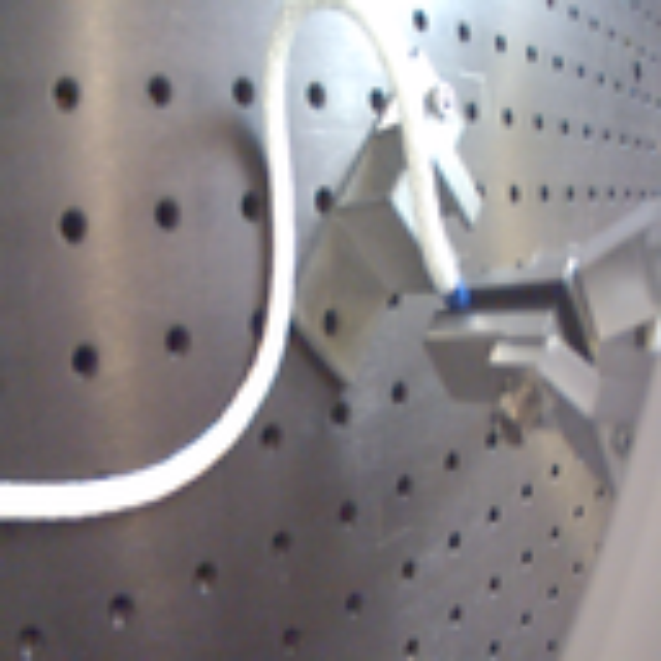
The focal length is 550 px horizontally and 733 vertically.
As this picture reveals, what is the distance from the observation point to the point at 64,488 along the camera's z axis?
11.2cm

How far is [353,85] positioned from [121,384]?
0.10m

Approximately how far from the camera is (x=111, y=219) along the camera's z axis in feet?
0.41

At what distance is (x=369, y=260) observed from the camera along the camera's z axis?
0.17 metres

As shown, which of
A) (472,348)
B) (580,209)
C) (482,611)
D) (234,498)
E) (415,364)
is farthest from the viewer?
(580,209)

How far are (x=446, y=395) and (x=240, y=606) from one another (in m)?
0.09

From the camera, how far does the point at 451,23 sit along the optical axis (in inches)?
7.61

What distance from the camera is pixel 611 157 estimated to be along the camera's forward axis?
0.906 ft

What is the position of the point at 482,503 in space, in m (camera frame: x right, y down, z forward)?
(0.059, 0.051, 0.210)

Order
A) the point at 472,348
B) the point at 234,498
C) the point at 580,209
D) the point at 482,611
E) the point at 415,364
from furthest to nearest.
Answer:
the point at 580,209 → the point at 482,611 → the point at 415,364 → the point at 234,498 → the point at 472,348

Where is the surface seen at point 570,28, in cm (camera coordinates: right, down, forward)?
(12.3, -12.1, 24.9)

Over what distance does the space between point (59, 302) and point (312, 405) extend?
76 millimetres

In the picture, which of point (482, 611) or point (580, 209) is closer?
point (482, 611)

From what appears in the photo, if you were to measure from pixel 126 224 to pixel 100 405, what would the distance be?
34 mm

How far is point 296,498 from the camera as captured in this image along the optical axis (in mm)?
158

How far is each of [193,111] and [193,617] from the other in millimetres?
103

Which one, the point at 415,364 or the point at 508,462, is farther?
the point at 508,462

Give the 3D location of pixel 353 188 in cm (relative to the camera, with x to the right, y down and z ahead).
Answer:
(0.5, -3.3, 16.2)

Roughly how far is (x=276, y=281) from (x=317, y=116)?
42 mm

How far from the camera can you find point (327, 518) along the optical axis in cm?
16.4

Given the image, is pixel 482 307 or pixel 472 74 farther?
pixel 472 74

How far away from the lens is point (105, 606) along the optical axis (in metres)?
0.12

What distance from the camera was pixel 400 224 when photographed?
0.473ft
